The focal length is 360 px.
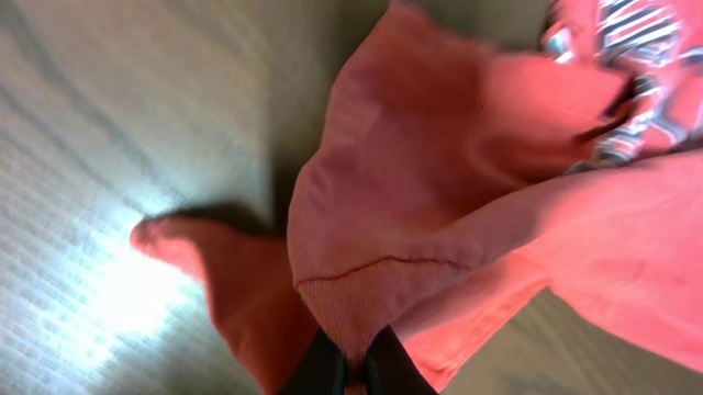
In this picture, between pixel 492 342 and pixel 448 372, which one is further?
pixel 492 342

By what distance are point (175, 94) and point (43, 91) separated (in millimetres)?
51

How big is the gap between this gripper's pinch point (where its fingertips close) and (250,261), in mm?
90

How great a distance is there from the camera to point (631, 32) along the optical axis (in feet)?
0.646

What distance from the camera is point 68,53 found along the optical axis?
0.151m

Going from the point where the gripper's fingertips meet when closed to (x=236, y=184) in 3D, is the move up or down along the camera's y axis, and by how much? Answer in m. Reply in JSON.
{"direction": "up", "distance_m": 0.041}

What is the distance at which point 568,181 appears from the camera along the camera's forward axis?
18.8cm

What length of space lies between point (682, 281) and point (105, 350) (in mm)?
329

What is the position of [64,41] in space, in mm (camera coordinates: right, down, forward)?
(-123, -67, 150)

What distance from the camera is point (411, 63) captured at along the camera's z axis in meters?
0.184

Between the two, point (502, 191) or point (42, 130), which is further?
point (502, 191)

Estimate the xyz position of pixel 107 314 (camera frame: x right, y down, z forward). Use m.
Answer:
(-0.117, 0.055, 0.167)

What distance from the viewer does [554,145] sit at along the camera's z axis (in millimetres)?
197

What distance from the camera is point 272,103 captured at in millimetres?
176

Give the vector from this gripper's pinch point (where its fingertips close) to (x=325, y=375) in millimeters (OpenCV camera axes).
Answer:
(-4, -4, -35)

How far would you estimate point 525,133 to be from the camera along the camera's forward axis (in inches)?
7.69

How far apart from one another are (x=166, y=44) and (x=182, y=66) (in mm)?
11

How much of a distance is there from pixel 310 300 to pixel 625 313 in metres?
0.238

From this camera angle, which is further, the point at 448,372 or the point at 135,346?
the point at 448,372

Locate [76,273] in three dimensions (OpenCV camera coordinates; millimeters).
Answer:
(-127, 34, 162)

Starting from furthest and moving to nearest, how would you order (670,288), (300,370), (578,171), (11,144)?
(670,288) → (578,171) → (11,144) → (300,370)

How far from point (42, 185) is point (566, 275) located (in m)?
0.273

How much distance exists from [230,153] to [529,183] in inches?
6.32

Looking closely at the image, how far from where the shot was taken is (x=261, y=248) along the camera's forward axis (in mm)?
177

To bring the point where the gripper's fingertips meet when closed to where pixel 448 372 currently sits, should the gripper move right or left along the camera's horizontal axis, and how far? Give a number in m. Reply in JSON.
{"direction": "right", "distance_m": 0.056}

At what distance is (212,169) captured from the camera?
172mm

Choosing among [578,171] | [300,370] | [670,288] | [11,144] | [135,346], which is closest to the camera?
[300,370]
